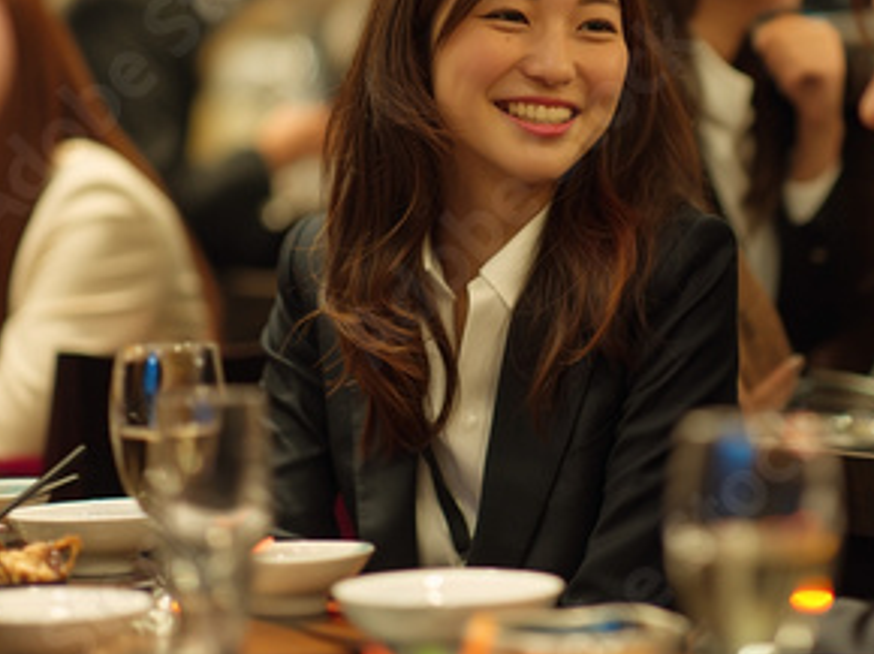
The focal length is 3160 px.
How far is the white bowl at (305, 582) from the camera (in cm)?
207.2
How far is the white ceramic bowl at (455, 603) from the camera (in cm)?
191.8
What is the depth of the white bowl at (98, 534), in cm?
221.4
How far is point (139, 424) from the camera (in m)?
2.057
